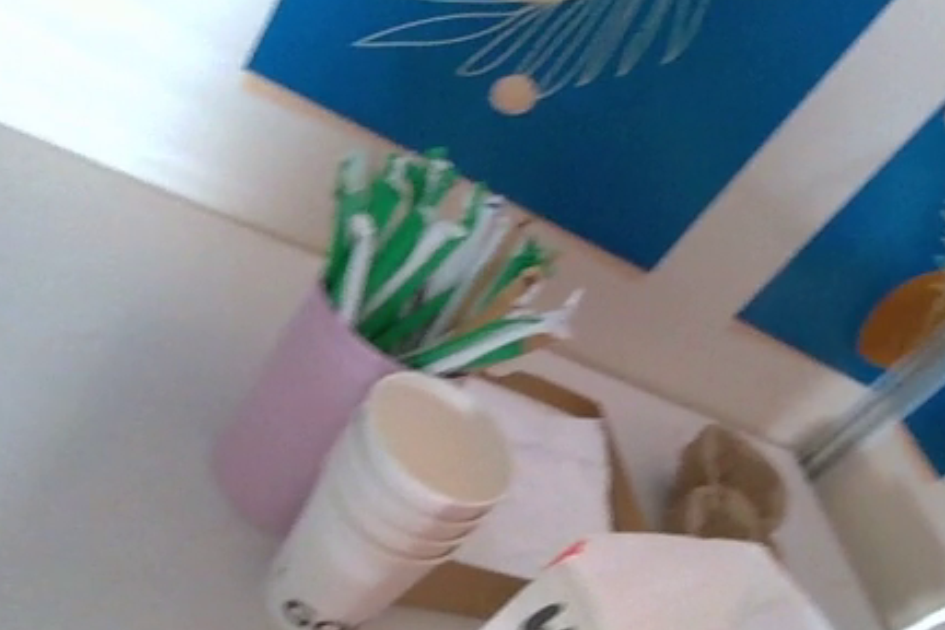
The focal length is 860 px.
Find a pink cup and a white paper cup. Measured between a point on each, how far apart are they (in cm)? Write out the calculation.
Pink cup: at (320, 372), depth ≈ 46.9 cm
White paper cup: at (432, 442), depth ≈ 43.2 cm
Offset in the image plane ≈ 7.6 cm
Depth offset = 46.9 - 43.2 = 3.7 cm
Distance = √(offset in the image plane² + depth offset²) = √(7.6² + 3.7²) = 8.5 cm
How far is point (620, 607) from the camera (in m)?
0.278
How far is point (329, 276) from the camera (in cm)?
47.1
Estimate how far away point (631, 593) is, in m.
0.291
